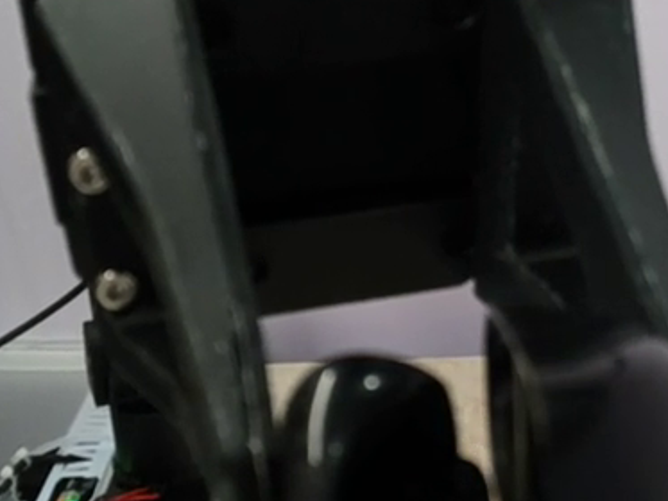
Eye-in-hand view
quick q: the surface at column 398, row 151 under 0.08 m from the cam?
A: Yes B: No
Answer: B: No
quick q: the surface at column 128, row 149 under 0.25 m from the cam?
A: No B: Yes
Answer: B: Yes
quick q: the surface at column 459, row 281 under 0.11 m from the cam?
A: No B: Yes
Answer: A: No
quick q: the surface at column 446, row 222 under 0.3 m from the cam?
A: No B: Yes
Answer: B: Yes
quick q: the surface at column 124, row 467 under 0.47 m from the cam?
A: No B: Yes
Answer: A: No
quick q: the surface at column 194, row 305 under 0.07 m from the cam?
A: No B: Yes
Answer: A: No
